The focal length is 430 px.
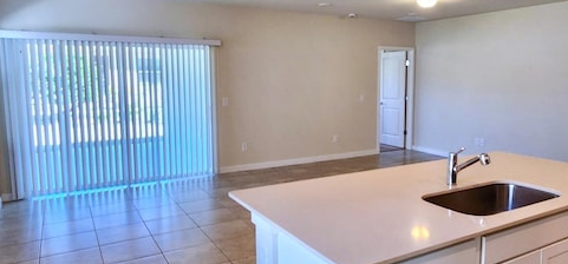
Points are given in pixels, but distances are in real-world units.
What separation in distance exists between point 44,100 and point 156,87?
1.18m

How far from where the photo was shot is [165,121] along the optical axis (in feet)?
18.2

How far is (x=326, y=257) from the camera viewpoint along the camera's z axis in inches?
55.1

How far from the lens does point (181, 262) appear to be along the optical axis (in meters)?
3.29

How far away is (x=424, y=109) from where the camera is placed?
24.3 feet

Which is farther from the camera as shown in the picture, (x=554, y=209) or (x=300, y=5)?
(x=300, y=5)

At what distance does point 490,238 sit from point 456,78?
5.64 meters

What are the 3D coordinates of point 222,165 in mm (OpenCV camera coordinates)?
(-845, 466, 6115)

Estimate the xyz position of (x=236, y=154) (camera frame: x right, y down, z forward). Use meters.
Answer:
(-0.66, 0.33, 6.23)

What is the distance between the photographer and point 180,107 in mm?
5622

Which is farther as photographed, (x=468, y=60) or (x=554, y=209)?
(x=468, y=60)

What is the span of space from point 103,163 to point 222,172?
1.53 metres

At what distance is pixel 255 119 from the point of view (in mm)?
6292

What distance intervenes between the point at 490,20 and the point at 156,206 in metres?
5.20

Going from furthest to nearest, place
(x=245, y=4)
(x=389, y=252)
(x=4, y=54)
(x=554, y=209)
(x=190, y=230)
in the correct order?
(x=245, y=4) > (x=4, y=54) > (x=190, y=230) > (x=554, y=209) > (x=389, y=252)

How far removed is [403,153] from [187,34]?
4.07 m

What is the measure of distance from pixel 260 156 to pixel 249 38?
1711 mm

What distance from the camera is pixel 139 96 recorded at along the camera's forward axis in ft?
17.6

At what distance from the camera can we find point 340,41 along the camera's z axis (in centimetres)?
678

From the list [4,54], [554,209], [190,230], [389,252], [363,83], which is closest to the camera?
[389,252]

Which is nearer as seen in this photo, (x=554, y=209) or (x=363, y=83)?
(x=554, y=209)

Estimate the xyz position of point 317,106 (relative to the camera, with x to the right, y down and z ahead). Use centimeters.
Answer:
(52, -40, 676)

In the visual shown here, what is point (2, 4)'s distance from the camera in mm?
4695
